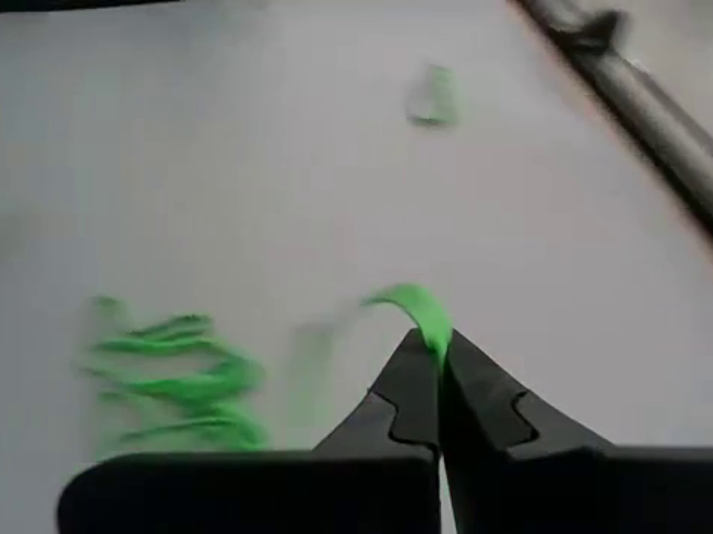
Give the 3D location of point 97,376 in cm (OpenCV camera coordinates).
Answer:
(-14.2, 6.0, 27.4)

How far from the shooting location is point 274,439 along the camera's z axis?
256 mm

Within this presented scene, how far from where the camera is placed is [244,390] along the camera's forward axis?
0.269 meters

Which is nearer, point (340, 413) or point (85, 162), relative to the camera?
point (340, 413)

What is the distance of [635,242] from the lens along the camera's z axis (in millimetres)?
339

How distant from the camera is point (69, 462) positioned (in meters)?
0.248

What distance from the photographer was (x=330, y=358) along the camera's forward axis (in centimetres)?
28.4

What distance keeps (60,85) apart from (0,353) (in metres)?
0.249

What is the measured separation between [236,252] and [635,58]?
18.09 inches

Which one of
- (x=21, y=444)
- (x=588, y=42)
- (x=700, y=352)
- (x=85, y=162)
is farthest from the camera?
(x=588, y=42)

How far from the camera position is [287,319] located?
298 millimetres

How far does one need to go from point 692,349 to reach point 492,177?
18.2cm

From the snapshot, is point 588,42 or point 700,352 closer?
point 700,352

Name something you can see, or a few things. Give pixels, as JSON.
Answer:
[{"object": "green rubber band", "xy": [412, 310]}]

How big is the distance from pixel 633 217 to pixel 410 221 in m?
0.171

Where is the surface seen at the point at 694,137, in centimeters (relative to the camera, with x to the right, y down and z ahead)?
(30.7, -11.8, 41.8)

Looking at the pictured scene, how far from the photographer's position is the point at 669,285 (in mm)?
318

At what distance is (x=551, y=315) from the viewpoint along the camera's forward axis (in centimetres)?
30.3
